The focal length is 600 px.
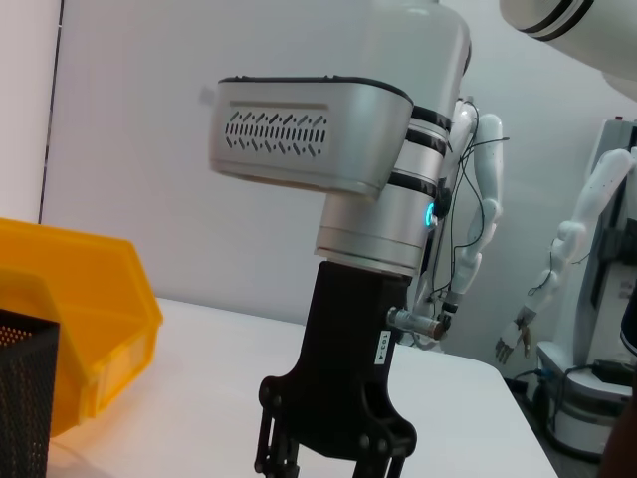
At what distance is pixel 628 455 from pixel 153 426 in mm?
1108

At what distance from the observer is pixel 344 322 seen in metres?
0.288

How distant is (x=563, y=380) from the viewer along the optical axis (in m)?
2.413

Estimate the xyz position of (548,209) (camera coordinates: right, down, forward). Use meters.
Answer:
(1.079, -0.144, 2.782)

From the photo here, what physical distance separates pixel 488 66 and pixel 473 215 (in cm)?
77.0

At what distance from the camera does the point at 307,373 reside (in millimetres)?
297

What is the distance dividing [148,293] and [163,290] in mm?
295

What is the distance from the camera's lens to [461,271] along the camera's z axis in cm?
225.1

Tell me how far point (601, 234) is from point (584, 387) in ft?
2.008

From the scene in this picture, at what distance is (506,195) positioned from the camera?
2.782 meters

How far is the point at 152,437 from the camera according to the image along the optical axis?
0.435 metres

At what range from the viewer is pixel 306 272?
77.1cm

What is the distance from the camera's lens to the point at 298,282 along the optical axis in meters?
0.773

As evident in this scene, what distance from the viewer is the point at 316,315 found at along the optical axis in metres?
0.295

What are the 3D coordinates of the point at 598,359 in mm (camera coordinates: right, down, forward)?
(1162, 482, 2484)

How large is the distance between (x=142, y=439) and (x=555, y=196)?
2664 mm

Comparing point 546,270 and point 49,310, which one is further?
point 546,270

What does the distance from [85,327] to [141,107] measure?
35.5cm

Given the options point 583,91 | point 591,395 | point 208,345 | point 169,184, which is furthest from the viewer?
point 583,91

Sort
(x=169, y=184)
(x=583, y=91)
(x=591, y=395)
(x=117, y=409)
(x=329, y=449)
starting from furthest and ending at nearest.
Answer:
(x=583, y=91), (x=591, y=395), (x=169, y=184), (x=117, y=409), (x=329, y=449)

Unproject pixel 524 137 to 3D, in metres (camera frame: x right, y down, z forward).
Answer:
(0.949, -0.463, 2.733)

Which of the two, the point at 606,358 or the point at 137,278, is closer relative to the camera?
the point at 137,278

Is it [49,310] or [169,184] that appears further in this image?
[169,184]
